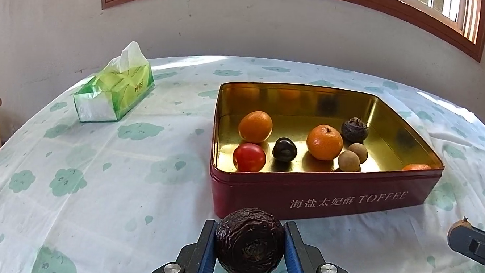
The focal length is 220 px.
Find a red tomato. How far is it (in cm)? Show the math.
Pixel: (249, 158)
Opposite edges: (232, 157), (266, 157)
Apparent size = 266 - 232 = 34 px
Real size ~ 3.1 cm
Distance = focal length * real size / apparent size = 220 * 3.1 / 34 = 20.1 cm
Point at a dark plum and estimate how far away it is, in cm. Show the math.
Pixel: (285, 149)
Opposite edges: (273, 146), (296, 154)
Apparent size = sqrt((296 - 273)**2 + (154 - 146)**2) = 24 px
Real size ~ 2.5 cm
Distance = focal length * real size / apparent size = 220 * 2.5 / 24 = 22.9 cm
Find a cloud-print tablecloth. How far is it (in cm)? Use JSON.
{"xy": [104, 177], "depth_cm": 20.3}
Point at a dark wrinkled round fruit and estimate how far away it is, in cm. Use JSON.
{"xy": [250, 242], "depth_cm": 10.2}
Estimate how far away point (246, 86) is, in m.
0.277
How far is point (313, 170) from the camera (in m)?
0.228
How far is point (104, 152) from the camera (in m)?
0.234
